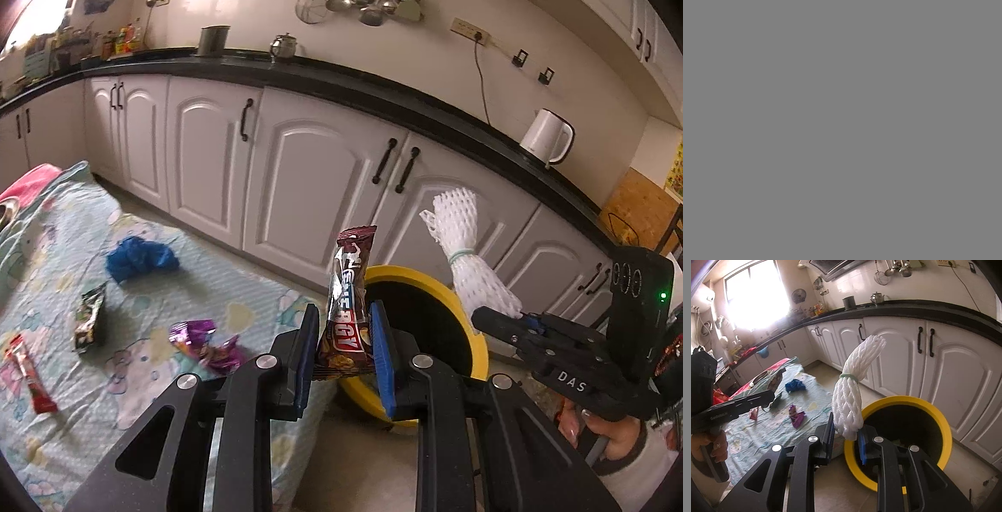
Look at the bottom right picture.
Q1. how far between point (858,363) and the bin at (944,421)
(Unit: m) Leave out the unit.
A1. 0.276

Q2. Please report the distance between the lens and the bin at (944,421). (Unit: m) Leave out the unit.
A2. 0.219

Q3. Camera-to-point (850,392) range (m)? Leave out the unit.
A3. 0.116

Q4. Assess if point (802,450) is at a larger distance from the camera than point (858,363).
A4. no

